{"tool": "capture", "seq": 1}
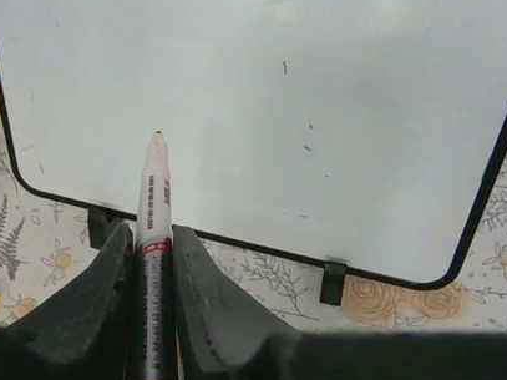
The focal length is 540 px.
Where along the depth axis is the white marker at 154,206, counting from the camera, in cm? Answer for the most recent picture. 15.6
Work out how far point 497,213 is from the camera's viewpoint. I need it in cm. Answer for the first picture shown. 38.2
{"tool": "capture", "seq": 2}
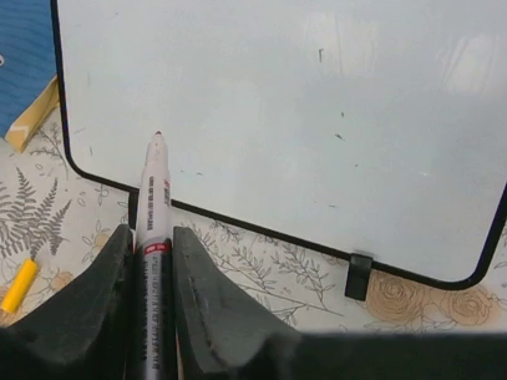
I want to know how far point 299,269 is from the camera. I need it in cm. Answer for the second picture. 38.5
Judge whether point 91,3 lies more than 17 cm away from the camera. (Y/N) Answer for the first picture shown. Y.
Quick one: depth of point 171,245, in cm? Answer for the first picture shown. 13.5
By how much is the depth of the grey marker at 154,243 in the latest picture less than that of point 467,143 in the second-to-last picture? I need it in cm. 14.7
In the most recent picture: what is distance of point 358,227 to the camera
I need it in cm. 34.3
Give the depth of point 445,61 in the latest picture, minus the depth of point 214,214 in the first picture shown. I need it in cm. -6.4
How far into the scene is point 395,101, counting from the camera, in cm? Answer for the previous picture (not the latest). 27.8
